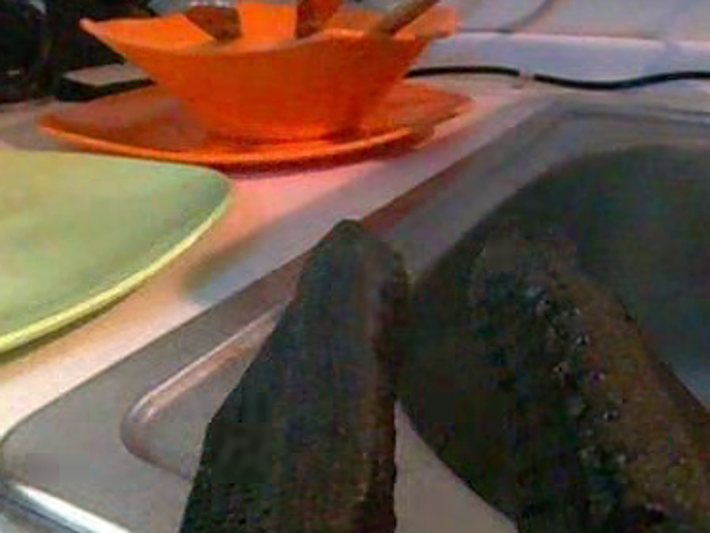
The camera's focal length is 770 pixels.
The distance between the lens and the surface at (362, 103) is forty centimetres.
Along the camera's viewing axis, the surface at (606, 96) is forty-nine centimetres out.
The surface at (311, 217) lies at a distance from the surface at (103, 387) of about fourteen centimetres.
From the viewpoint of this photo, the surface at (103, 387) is nineteen centimetres away.
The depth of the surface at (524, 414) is eight centimetres.
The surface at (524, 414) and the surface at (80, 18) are sixty-six centimetres apart.
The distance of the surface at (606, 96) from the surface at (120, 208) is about thirty-three centimetres.
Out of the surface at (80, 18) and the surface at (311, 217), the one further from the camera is the surface at (80, 18).
